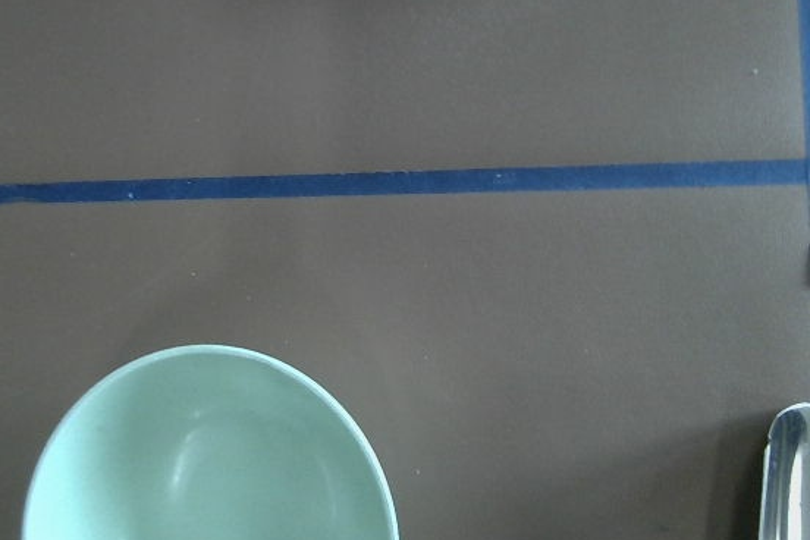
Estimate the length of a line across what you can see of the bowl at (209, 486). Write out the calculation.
Actual span ≈ 12.9 cm
Edges: (31, 482), (385, 482)
Span in the image = 385 − 31 = 354 px
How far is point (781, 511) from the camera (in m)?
0.235
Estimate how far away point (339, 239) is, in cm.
29.1
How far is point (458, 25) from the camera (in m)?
0.291
